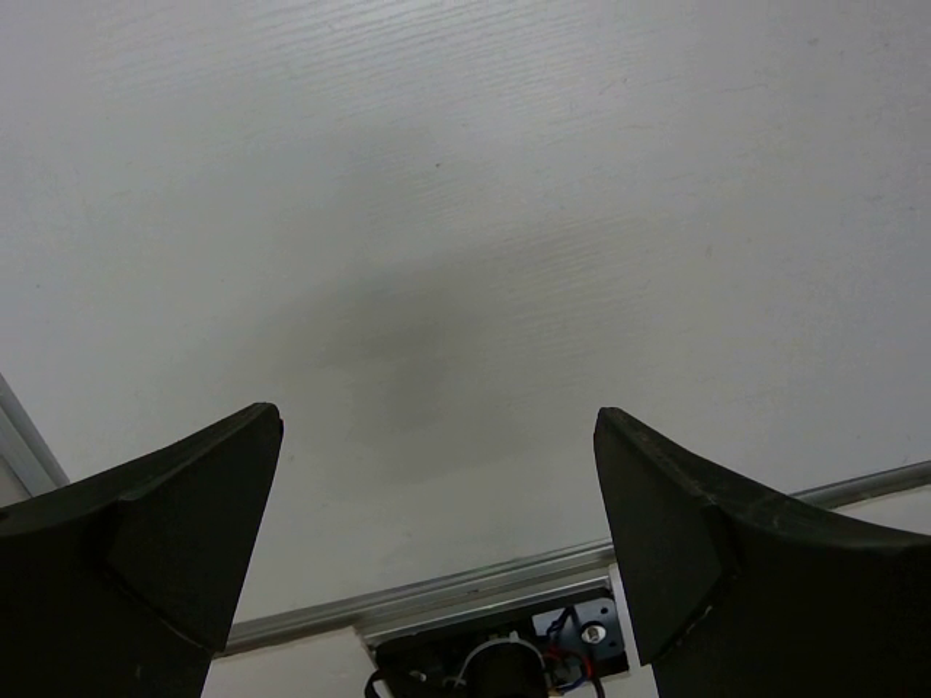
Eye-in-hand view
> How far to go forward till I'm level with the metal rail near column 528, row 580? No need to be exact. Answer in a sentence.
The axial distance from the jaws to the metal rail near column 528, row 580 is 7 cm.
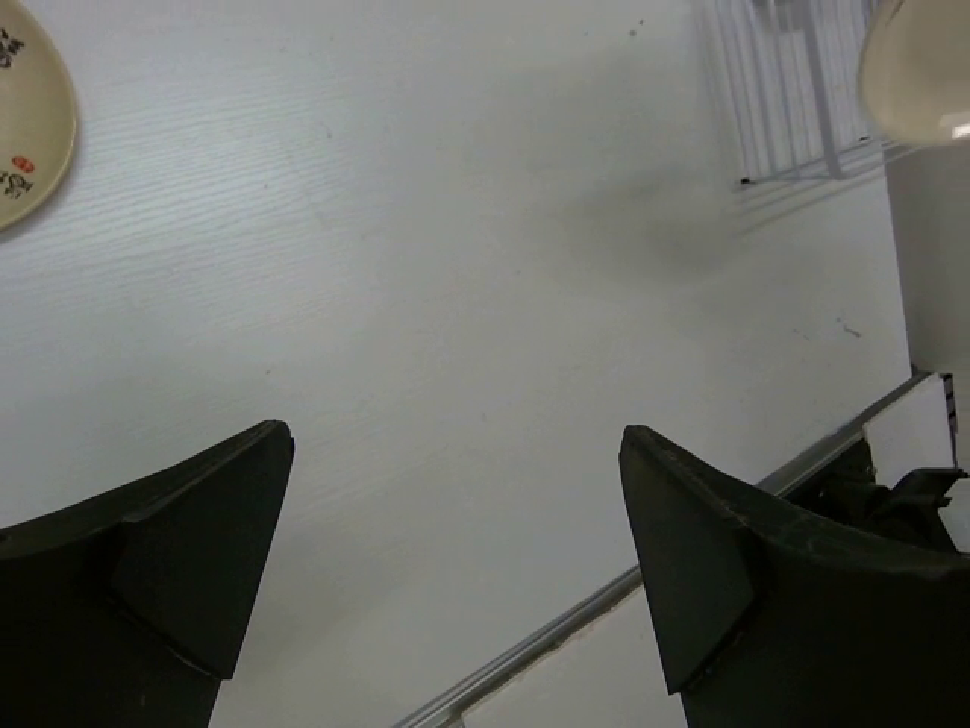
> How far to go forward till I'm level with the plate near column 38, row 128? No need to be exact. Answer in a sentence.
The axial distance from the jaws to the plate near column 38, row 128 is 23 cm.
